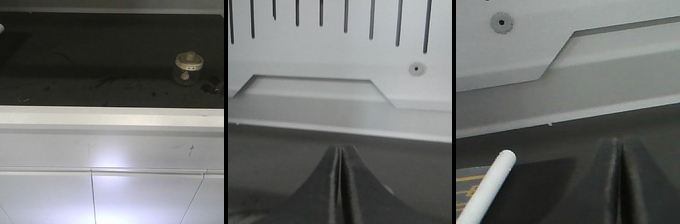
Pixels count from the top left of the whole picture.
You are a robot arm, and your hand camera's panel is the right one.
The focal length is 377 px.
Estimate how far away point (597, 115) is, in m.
1.018
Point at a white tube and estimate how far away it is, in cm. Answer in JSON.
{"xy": [471, 210], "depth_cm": 56.9}
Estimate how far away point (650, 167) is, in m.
0.098
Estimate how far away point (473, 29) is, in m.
0.924
